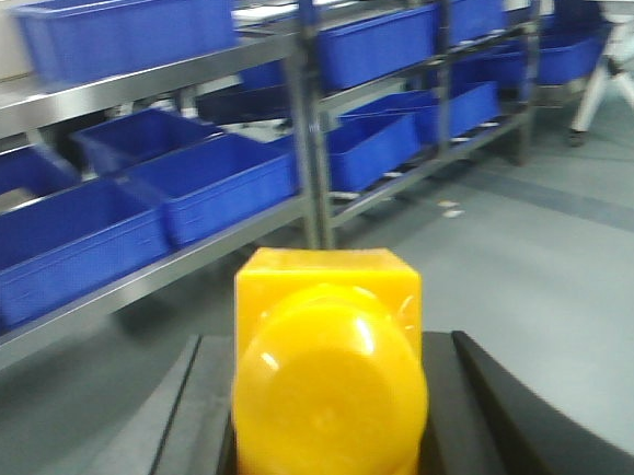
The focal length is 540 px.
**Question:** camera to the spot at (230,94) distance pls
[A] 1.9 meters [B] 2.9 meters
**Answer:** [A]

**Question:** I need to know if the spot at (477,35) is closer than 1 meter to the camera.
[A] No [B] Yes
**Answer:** [A]

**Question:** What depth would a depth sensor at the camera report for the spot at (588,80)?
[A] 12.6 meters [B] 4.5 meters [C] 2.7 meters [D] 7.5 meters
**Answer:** [C]

